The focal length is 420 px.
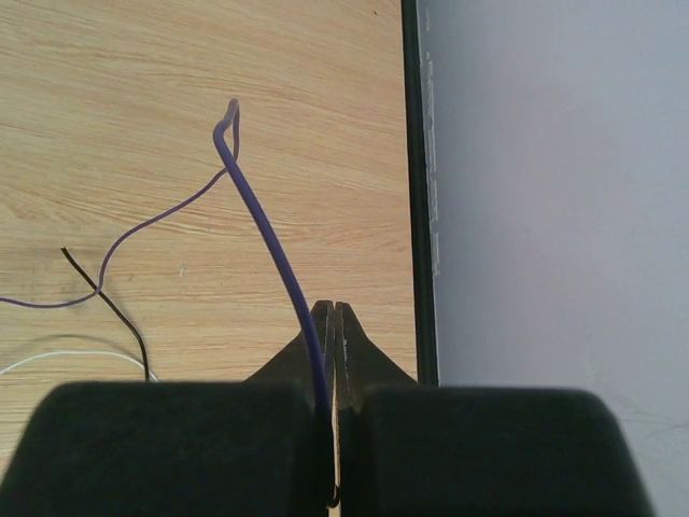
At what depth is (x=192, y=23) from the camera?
352mm

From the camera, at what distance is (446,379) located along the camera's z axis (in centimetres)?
50.9

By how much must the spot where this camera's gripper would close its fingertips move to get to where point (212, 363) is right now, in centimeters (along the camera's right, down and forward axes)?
(-9.9, 6.2, 18.0)

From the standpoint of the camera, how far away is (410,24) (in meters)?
0.54

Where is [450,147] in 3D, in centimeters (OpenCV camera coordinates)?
(12.7, -13.9, 51.7)

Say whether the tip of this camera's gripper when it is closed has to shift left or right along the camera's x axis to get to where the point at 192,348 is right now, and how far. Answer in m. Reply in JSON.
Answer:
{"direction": "left", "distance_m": 0.113}

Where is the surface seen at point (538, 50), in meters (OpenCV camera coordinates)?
(0.193, -0.211, 0.420)

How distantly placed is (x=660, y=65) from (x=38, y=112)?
464mm

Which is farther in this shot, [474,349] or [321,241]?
[474,349]

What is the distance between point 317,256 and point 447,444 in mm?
360

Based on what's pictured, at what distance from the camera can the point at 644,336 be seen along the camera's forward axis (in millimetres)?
330

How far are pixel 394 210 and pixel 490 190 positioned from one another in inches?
4.47

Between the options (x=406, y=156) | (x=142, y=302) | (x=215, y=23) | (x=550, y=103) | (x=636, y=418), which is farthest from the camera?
(x=406, y=156)

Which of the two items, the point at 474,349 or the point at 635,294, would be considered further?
the point at 474,349

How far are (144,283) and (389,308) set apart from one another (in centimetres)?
22.5

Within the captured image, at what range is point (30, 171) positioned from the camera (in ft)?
0.92

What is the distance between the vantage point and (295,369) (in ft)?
0.28

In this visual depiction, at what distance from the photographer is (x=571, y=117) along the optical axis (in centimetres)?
38.9

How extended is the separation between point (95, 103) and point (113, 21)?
2.74 inches

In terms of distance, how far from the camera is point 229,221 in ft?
1.15

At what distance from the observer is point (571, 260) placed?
38.4cm

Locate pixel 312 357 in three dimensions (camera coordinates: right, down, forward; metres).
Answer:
(-0.007, 0.021, 0.092)

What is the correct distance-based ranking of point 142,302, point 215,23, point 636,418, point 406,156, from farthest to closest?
point 406,156 > point 215,23 > point 636,418 > point 142,302

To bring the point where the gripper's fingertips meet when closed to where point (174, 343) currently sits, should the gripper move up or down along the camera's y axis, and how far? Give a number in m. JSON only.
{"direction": "down", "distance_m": 0.044}

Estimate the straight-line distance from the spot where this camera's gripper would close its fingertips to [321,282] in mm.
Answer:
239

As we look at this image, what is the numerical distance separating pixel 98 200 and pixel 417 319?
0.32 metres

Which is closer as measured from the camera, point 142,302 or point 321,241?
point 142,302
